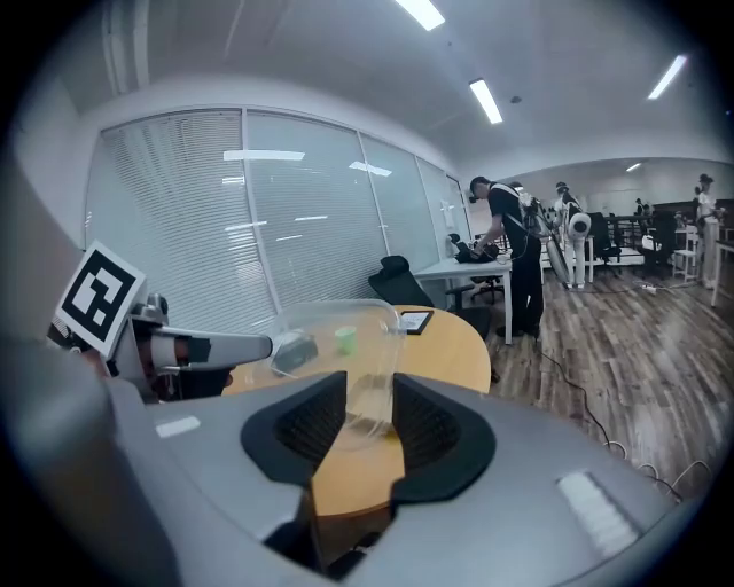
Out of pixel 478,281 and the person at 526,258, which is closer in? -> Should be the person at 526,258.
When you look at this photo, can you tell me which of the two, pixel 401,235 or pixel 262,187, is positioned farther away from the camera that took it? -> I think pixel 401,235.
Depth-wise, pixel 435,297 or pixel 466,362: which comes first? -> pixel 466,362
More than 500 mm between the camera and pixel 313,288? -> Yep
